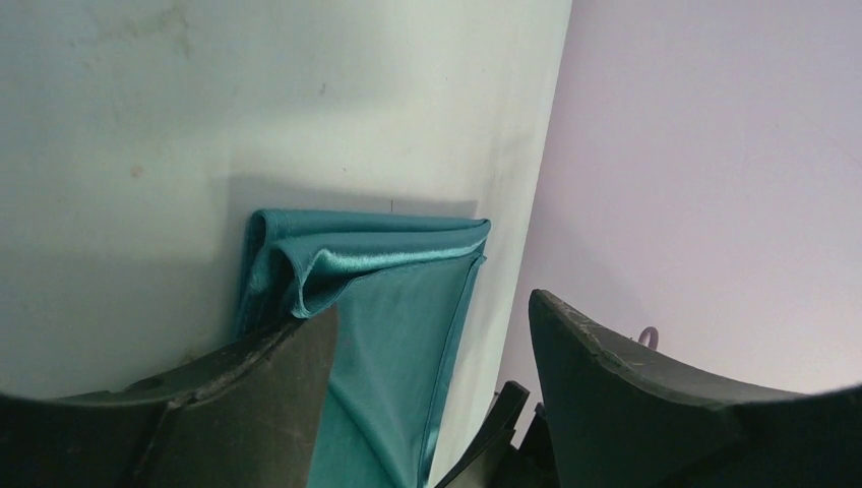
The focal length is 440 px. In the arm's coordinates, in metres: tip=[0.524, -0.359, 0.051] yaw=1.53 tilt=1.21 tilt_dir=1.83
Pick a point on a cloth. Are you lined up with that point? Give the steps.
Cloth: pixel (387, 264)
Going straight down, the gripper lands at: (363, 281)
Offset right in the image ≈ 0.017 m
Offset up in the image ≈ -0.003 m
Image right, in the arm's axes = (cos(yaw), sin(yaw)) = (cos(1.53), sin(1.53)) = (0.041, 0.999)
Image up, in the arm's axes = (-sin(yaw), cos(yaw)) = (-0.999, 0.041)
Move = offset right * image right + offset up * image up = 0.017 * (0.041, 0.999) + (-0.003) * (-0.999, 0.041) = (0.004, 0.017) m
Target = tip + move = (0.524, -0.359) + (0.004, 0.017) = (0.528, -0.342) m
Distance to move = sqrt(0.004^2 + 0.017^2) = 0.017 m
Lined up (within 0.02 m)? 0.017 < 0.02, so yes
